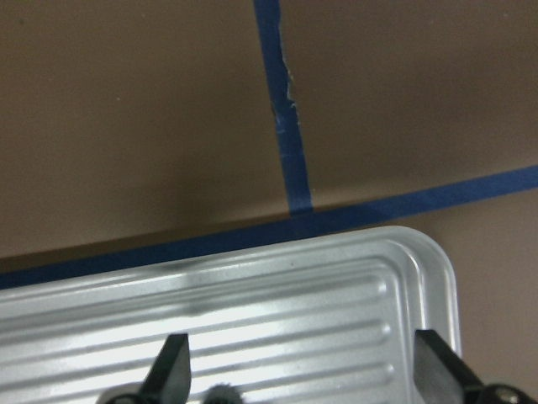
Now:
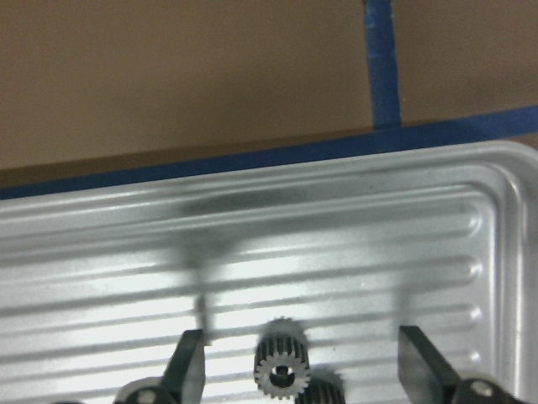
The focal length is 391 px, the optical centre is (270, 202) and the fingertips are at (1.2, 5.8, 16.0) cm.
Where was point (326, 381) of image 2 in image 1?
out of view
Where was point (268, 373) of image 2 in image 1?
out of view
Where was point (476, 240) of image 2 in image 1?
[384, 305]
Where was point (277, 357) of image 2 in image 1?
out of view
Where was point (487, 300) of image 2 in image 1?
[399, 356]
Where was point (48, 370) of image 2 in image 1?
out of view
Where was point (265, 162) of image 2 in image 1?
[205, 249]
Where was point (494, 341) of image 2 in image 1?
[409, 392]
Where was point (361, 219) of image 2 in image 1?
[285, 292]
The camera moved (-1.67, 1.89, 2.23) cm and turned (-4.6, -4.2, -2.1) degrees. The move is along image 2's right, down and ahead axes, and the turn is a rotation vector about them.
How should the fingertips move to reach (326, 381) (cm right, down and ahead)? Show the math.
Same point in image 1: out of view, so can't triangulate
Depth by eye: about 15.7 cm
Right of the camera = (x - centre x) * depth / focal length = (326 - 270) * 15.7 / 391 = 2.2 cm
Down from the camera = (y - centre y) * depth / focal length = (381 - 202) * 15.7 / 391 = 7.2 cm
From the fingertips = (right, down, depth) - fingertips = (2.2, 7.2, 15.7) - (1.2, 5.8, 16.0) = (1.0, 1.4, -0.3) cm
Would the fingertips close on that exact spot? maybe
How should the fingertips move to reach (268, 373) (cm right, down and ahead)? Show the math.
Same point in image 1: out of view, so can't triangulate
Depth by eye: about 14.5 cm
Right of the camera = (x - centre x) * depth / focal length = (268 - 270) * 14.5 / 391 = -0.1 cm
Down from the camera = (y - centre y) * depth / focal length = (373 - 202) * 14.5 / 391 = 6.3 cm
From the fingertips = (right, down, depth) - fingertips = (-0.1, 6.3, 14.5) - (1.2, 5.8, 16.0) = (-1.3, 0.5, -1.5) cm
Would the fingertips close on that exact spot? yes
